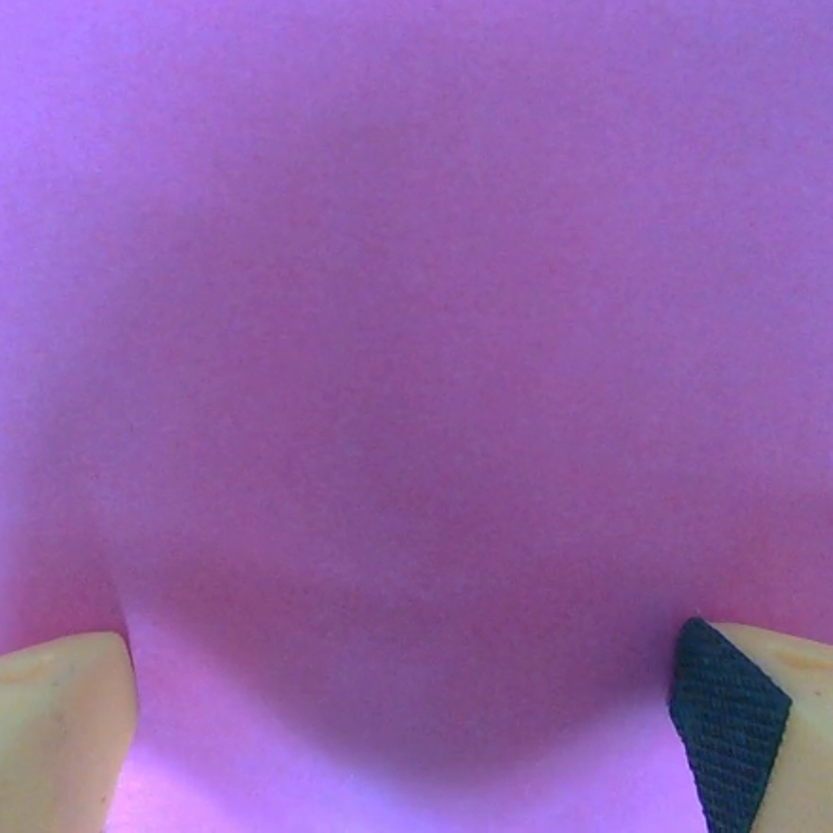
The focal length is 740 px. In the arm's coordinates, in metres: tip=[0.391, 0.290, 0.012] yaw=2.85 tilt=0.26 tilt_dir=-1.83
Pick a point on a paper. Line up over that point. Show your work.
Paper: pixel (394, 265)
Where the gripper would land: (408, 659)
Gap right in the image ~ -0.001 m
Gap up in the image ~ 0.049 m
Image right, in the arm's axes = (cos(yaw), sin(yaw)) = (cos(2.85), sin(2.85)) = (-0.958, 0.287)
Image up, in the arm's axes = (-sin(yaw), cos(yaw)) = (-0.287, -0.958)
Move = gap right * image right + gap up * image up = -0.001 * (-0.958, 0.287) + 0.049 * (-0.287, -0.958) = (-0.013, -0.047) m
Goal = tip + move = (0.391, 0.290) + (-0.013, -0.047) = (0.378, 0.243) m
Distance to move = sqrt((-0.013)**2 + (-0.047)**2) = 0.049 m
Lined up before the move (within 0.02 m)? 0.049 >= 0.02, so no
